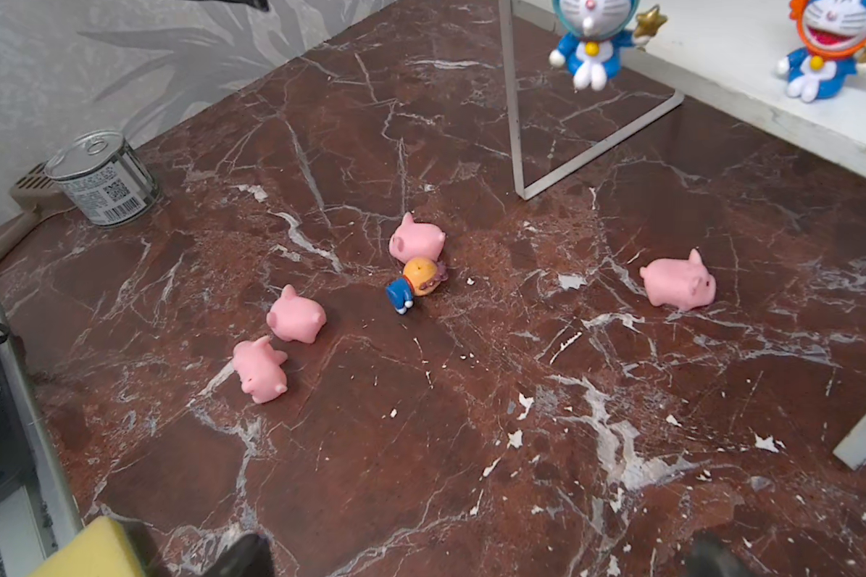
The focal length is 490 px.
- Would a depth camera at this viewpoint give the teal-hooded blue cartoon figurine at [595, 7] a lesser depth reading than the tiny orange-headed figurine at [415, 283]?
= yes
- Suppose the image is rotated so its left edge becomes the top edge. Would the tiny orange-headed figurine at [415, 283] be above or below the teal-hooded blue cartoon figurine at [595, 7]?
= above
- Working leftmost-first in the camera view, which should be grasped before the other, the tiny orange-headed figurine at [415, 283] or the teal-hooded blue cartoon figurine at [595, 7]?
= the tiny orange-headed figurine
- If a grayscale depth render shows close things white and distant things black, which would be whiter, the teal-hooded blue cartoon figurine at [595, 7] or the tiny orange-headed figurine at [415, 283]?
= the teal-hooded blue cartoon figurine
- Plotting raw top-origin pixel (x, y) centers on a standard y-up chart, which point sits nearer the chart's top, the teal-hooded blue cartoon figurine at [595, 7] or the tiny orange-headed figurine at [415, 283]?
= the tiny orange-headed figurine
